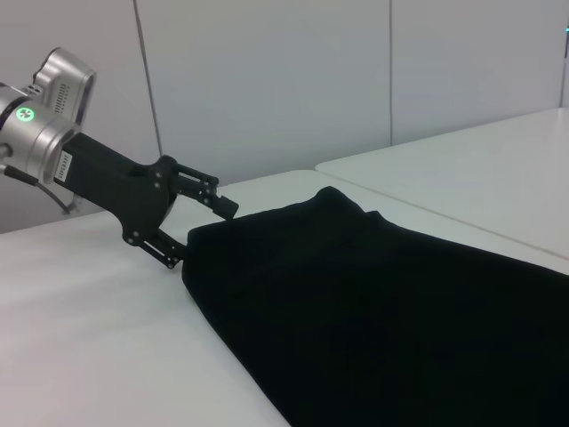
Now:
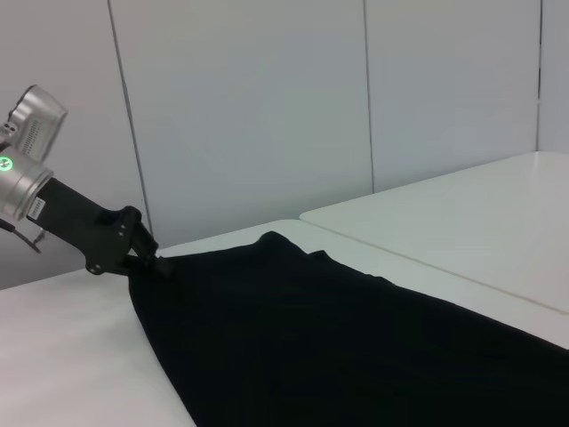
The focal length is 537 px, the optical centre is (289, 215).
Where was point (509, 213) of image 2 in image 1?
[532, 168]
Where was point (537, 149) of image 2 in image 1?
[561, 105]
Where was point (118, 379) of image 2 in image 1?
[137, 316]
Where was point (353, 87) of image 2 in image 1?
[375, 34]
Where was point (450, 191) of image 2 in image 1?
[470, 146]
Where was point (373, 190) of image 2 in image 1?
[392, 142]
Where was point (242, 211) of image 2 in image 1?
[257, 160]
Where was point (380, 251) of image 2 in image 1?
[399, 202]
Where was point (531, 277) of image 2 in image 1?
[553, 230]
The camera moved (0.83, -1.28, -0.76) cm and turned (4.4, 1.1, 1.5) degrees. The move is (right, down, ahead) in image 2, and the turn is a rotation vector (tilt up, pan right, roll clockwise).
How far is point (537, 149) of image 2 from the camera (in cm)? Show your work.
In image 1: (561, 105)
Lens distortion: small
With the camera's turn undone = (561, 105) rotated by (-4.4, -1.1, -1.5) degrees = (542, 141)
Parallax in y = 141 - 149 = -8 px, too small to triangulate
Depth by eye: about 111.2 cm
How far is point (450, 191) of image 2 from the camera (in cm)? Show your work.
In image 1: (470, 146)
Lens distortion: small
With the camera's turn undone = (470, 146) rotated by (-4.4, -1.1, -1.5) degrees = (456, 183)
Parallax in y = 183 - 191 = -8 px, too small to triangulate
Depth by eye: about 89.2 cm
